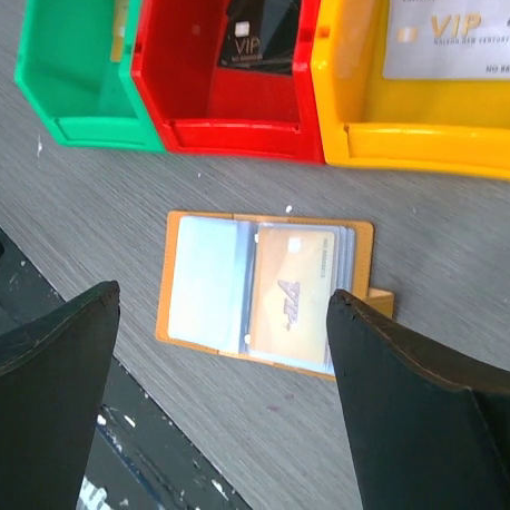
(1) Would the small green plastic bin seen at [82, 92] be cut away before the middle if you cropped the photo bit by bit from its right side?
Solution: no
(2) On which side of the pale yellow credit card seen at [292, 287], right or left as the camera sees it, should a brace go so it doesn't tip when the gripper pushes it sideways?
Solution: right
